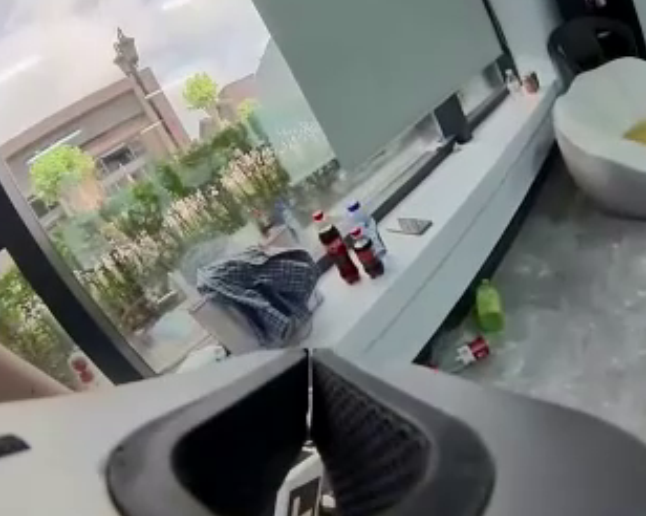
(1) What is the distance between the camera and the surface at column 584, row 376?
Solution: About 0.748 m
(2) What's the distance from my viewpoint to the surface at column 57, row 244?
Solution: About 0.653 m
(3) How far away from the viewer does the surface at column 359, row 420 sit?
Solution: About 0.088 m
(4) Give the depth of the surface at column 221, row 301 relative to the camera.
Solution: About 0.767 m
